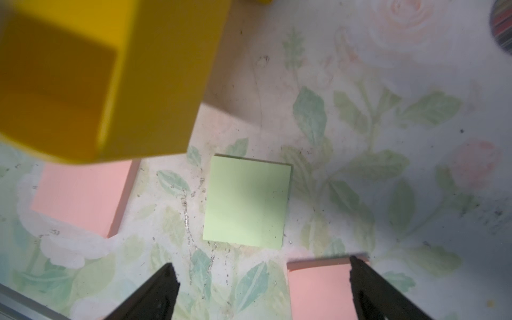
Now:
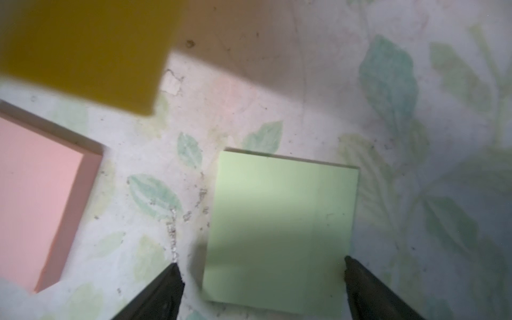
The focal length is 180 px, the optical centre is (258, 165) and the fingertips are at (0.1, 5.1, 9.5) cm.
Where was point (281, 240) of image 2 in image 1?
[247, 206]
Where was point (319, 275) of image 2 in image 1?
[269, 226]
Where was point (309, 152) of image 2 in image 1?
[263, 155]
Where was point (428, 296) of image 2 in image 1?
[331, 237]
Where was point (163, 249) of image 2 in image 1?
[179, 213]
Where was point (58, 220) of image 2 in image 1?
[119, 197]
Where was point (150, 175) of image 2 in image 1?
[170, 170]
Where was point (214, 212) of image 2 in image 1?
[209, 191]
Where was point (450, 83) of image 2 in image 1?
[344, 115]
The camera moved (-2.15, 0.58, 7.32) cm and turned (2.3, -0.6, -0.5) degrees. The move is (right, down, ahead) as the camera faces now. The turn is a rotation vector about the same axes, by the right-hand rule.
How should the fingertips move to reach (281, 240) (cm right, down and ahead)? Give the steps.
In image 1: (247, 206)
Lens distortion: small
Corrected for the turn = (247, 206) rotated by (-2.3, 0.6, 0.5) degrees = (248, 214)
Shift in x = 248 - 281 = -33 px
Pixels from centre = 248 - 258 = -10 px
Depth = (focal length * move right - pixels from centre * move ahead) / shift = (180 * (-2.15) - (-10) * 7.32) / (-33) = (-387 - (-73.2)) / (-33) = -313.8 / (-33) = 9.5 cm
Right of the camera ≈ 1.2 cm
Down from the camera ≈ 3.7 cm
From the fingertips = (right, down, depth) - fingertips = (1.2, 3.7, 9.5) - (0.1, 5.1, 9.5) = (1.1, -1.4, 0.0) cm
Between the fingers? maybe
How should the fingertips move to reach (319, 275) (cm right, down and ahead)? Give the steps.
In image 1: (269, 226)
Lens distortion: small
Corrected for the turn = (269, 226) rotated by (-2.3, 0.6, 0.5) degrees = (270, 234)
Shift in x = 270 - 319 = -49 px
Pixels from centre = 270 - 258 = 12 px
Depth = (focal length * move right - pixels from centre * move ahead) / shift = (180 * (-2.15) - 12 * 7.32) / (-49) = (-387 - 87.84) / (-49) = -474.84 / (-49) = 9.7 cm
Right of the camera ≈ 3.3 cm
Down from the camera ≈ 5.5 cm
From the fingertips = (right, down, depth) - fingertips = (3.3, 5.5, 9.7) - (0.1, 5.1, 9.5) = (3.2, 0.4, 0.2) cm
Between the fingers? maybe
